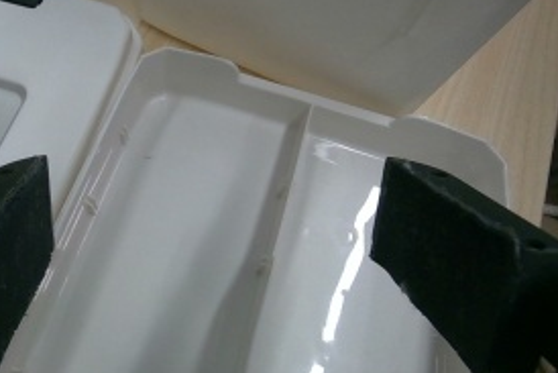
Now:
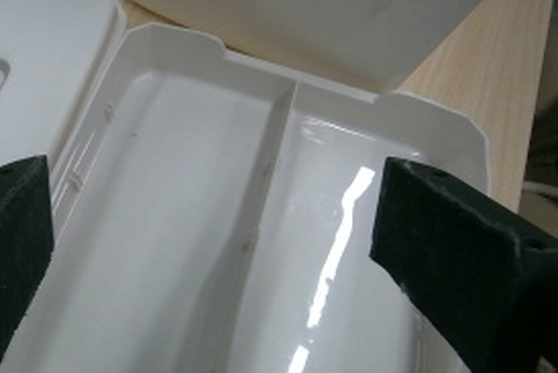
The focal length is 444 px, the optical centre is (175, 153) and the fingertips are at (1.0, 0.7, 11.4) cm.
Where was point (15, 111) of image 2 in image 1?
[32, 135]
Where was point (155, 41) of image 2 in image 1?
[170, 65]
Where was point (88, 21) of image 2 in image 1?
[103, 46]
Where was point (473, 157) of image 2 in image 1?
[492, 182]
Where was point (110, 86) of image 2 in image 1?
[125, 110]
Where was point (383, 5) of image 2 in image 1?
[401, 31]
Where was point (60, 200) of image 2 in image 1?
[75, 224]
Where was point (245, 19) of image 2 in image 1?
[260, 43]
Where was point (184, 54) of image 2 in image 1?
[198, 77]
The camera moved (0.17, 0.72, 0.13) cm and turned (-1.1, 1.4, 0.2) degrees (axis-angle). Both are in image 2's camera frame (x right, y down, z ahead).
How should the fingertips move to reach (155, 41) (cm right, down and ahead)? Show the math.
Same point in image 1: (170, 65)
Lens distortion: small
Without the rotation = (170, 65) rotated by (1.1, -1.4, -0.2) degrees = (159, 56)
Shift in y = 56 - 41 = 15 px
Pixels from centre = 56 - 153 = -97 px
Depth = (focal length × move down - pixels from centre × move ahead) / shift = (444 × 0.72 - (-97) × 0.13) / 15 = (319.68 - (-12.61)) / 15 = 332.29 / 15 = 22.2 cm
Right of the camera = (x - centre x) × depth / focal length = (155 - 175) × 22.2 / 444 = -1.0 cm
Down from the camera = (y - centre y) × depth / focal length = (41 - 153) × 22.2 / 444 = -5.6 cm
Offset = (right, down, depth) - fingertips = (-1.0, -5.6, 22.2) - (1.0, 0.7, 11.4) = (-2.0, -6.3, 10.8) cm
If I closed now, would that point be between the fingertips? no
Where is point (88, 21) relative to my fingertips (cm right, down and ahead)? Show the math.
Same point in image 1: (103, 46)
Lens distortion: small
Without the rotation = (103, 46) rotated by (1.1, -1.4, -0.2) degrees = (91, 37)
Shift in y = 37 - 21 = 16 px
Pixels from centre = 37 - 153 = -116 px
Depth = (focal length × move down - pixels from centre × move ahead) / shift = (444 × 0.72 - (-116) × 0.13) / 16 = (319.68 - (-15.08)) / 16 = 334.76 / 16 = 20.9 cm
Right of the camera = (x - centre x) × depth / focal length = (88 - 175) × 20.9 / 444 = -4.1 cm
Down from the camera = (y - centre y) × depth / focal length = (21 - 153) × 20.9 / 444 = -6.2 cm
Offset = (right, down, depth) - fingertips = (-4.1, -6.2, 20.9) - (1.0, 0.7, 11.4) = (-5.1, -6.9, 9.5) cm
If I closed now, would that point be between the fingertips? no
